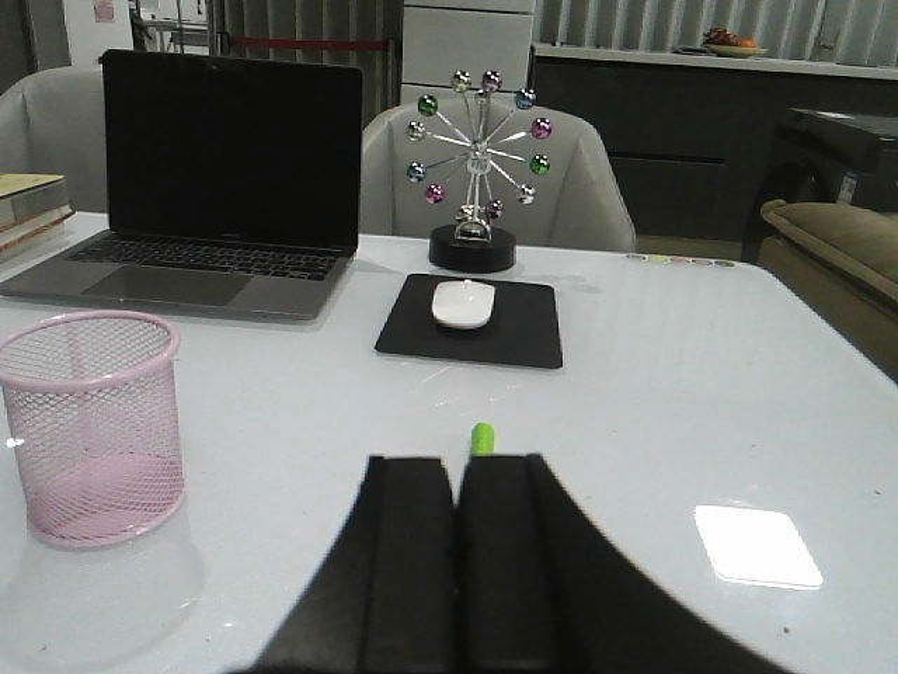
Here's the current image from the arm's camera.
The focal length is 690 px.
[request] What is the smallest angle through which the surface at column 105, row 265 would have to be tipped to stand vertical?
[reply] 90 degrees.
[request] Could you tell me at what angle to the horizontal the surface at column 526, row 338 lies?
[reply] 1 degree.
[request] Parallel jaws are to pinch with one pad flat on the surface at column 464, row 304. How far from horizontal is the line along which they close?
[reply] 84 degrees.
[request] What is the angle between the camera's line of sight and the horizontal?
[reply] 25 degrees.
